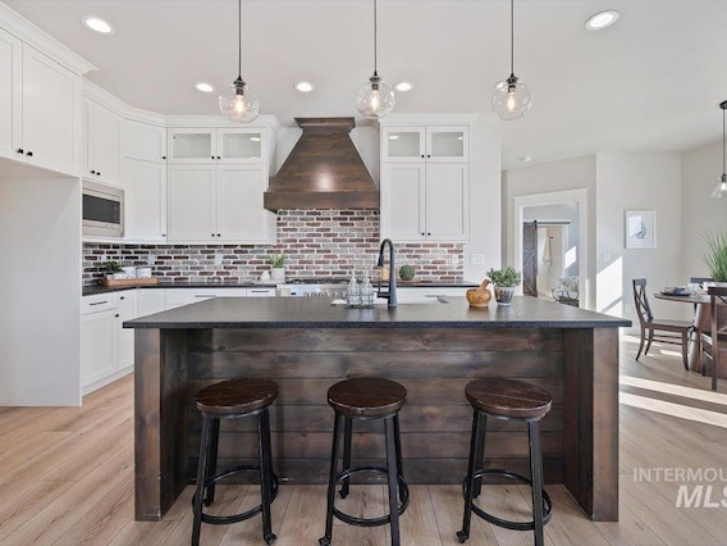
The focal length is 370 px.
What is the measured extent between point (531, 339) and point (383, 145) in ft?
9.52

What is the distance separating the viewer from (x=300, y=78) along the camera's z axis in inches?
130

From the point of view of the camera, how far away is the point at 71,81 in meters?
3.04

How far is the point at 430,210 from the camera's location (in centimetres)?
406

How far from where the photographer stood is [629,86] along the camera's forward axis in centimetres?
330

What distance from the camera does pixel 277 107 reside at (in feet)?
12.8

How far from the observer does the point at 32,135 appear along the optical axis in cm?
273

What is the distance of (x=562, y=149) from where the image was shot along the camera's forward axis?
522 centimetres

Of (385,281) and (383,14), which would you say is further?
(385,281)

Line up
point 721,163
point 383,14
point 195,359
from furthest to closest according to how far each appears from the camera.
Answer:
point 721,163
point 383,14
point 195,359

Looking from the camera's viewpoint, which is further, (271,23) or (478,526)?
(271,23)

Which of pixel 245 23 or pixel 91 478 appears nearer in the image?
pixel 91 478

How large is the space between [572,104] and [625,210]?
262 cm

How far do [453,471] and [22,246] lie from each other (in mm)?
3608

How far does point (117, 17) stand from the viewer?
98.5 inches

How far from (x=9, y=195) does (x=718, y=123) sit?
7.22 meters

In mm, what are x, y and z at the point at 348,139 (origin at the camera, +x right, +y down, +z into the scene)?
(-158, -1517, 4185)

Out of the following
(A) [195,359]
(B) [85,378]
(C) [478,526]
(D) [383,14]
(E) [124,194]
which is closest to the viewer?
(C) [478,526]

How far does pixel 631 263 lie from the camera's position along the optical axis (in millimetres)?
5431

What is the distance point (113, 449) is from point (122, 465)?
0.27 meters

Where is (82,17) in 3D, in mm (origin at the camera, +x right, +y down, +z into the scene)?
(-1842, -1680, 2517)

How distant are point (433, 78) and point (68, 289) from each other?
3511 mm

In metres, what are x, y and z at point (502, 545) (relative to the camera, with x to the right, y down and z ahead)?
(0.58, 1.14, 1.51)
